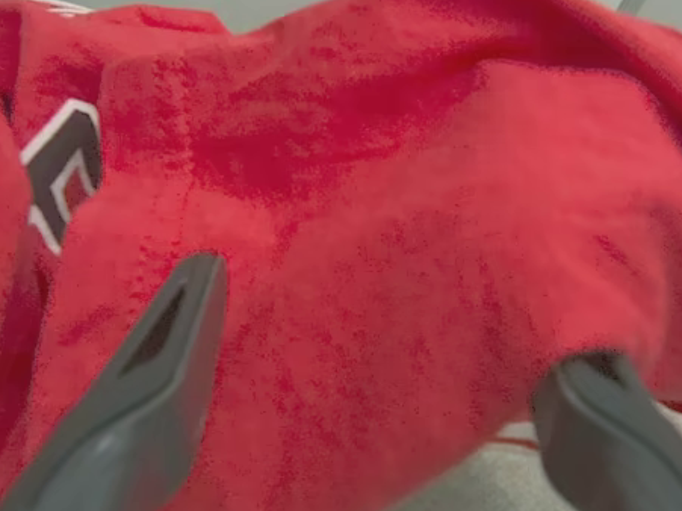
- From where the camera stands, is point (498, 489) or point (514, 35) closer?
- Point (514, 35)
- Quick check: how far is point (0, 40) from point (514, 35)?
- 9.4 cm
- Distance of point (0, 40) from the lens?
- 14.0 cm
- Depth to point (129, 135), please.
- 13.2 cm
